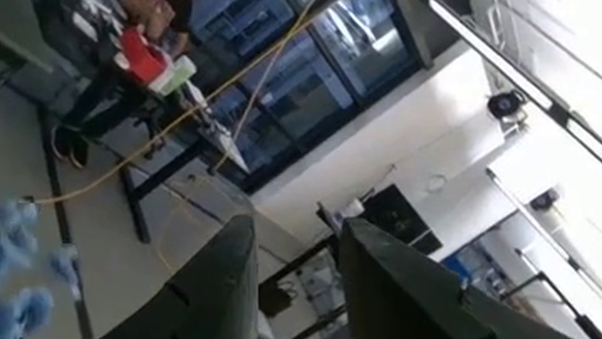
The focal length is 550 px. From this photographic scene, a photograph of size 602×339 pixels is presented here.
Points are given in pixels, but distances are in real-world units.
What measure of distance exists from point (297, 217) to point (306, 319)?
1357 mm

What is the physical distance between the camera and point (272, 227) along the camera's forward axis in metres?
5.38

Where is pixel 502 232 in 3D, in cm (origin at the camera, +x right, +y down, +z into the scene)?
(175.2, 54.6, 497.0)

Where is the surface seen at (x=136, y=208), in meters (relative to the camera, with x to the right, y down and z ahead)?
(-1.052, 0.250, 3.408)

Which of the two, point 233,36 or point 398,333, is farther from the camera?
point 233,36

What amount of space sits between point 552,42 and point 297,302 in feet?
8.46

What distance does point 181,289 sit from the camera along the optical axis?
0.07 m

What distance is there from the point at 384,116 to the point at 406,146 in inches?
15.87

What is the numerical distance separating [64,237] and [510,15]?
3.42 m

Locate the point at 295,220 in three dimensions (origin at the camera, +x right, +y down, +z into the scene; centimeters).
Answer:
(-6.2, 48.8, 530.6)

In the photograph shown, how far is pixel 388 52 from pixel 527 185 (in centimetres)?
171.4

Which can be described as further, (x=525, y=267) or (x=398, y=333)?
(x=525, y=267)

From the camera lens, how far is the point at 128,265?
2.98m

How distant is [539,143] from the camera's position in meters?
4.92

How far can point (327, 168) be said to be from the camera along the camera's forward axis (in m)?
5.07

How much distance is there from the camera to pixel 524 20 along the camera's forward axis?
399.3 centimetres

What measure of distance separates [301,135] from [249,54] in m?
1.14

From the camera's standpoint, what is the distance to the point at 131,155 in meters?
3.63

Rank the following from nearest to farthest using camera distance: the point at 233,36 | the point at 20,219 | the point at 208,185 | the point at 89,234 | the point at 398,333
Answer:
1. the point at 398,333
2. the point at 20,219
3. the point at 89,234
4. the point at 233,36
5. the point at 208,185

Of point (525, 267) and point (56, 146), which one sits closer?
point (56, 146)

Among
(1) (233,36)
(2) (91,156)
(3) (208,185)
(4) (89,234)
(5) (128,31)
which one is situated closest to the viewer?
(5) (128,31)

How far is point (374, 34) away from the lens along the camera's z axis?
4.48 m

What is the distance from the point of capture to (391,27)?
176.51 inches
